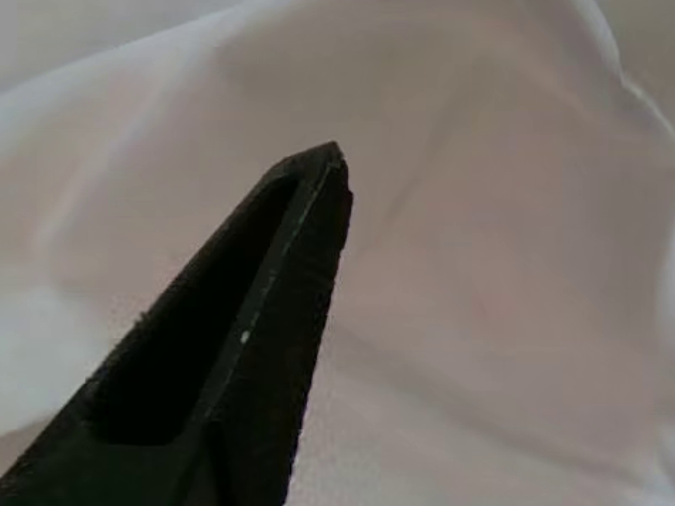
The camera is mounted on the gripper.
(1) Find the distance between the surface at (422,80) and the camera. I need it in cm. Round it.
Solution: Maybe 16 cm.
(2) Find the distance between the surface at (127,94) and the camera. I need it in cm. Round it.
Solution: Maybe 20 cm.
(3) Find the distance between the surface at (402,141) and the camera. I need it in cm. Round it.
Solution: Maybe 17 cm.
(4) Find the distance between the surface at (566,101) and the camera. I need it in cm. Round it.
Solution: Maybe 15 cm.
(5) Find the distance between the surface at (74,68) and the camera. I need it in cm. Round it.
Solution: Maybe 22 cm.
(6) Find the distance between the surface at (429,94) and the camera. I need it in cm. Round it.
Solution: Maybe 16 cm.
